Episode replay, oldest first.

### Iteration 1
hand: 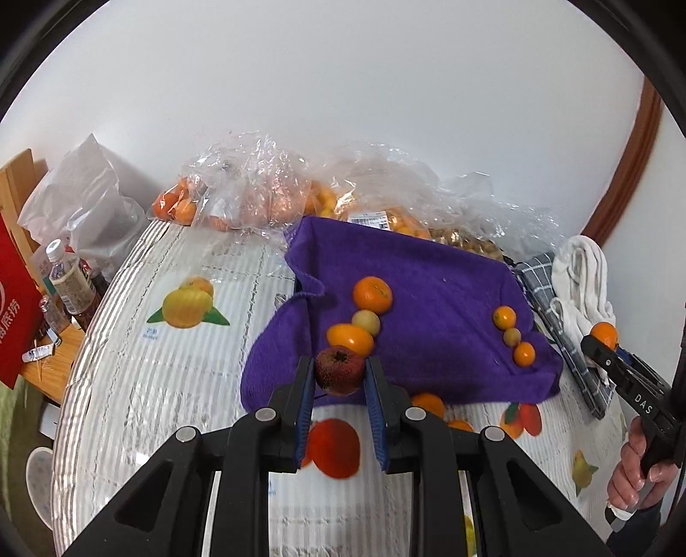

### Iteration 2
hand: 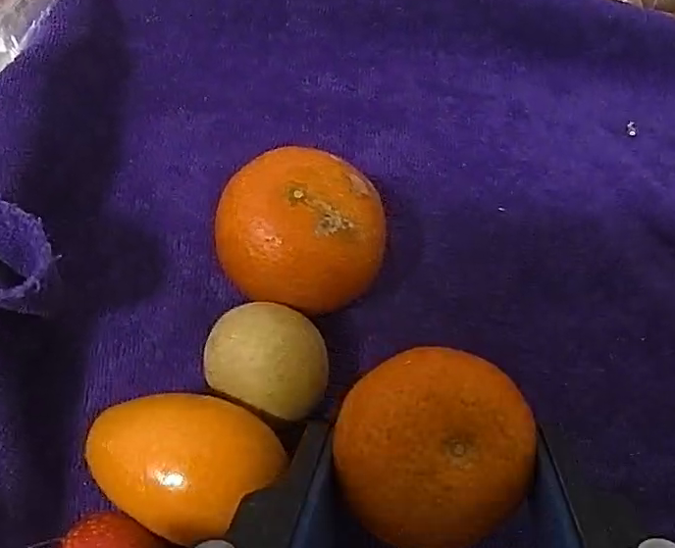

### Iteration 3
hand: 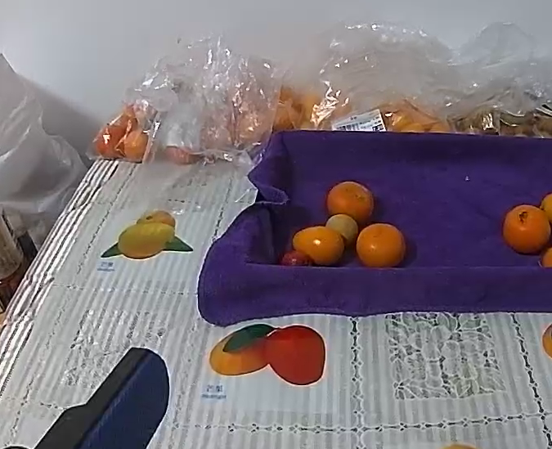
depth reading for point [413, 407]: 30.6 centimetres
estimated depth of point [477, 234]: 42.3 centimetres
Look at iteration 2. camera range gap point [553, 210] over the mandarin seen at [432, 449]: 7.9 centimetres
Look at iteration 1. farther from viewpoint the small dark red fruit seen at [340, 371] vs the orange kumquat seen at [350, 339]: the orange kumquat
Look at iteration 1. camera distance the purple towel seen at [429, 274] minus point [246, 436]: 28.6 centimetres
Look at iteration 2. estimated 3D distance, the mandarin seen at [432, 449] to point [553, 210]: 10.7 centimetres
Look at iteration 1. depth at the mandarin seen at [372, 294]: 26.0 centimetres
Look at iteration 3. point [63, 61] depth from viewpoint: 66.2 centimetres
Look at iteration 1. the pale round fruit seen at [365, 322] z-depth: 24.1 centimetres
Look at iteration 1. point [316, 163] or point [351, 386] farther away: point [316, 163]
